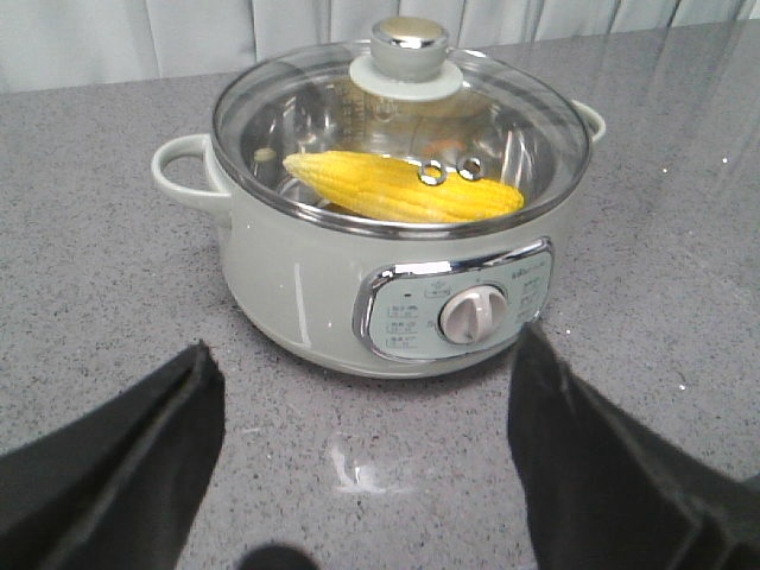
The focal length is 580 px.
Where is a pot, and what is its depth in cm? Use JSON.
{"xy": [365, 296], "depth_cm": 30.8}
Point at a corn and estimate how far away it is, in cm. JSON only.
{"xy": [375, 187], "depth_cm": 40.6}
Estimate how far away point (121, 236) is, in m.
0.48
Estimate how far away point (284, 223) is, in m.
0.30
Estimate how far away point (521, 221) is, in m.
0.31
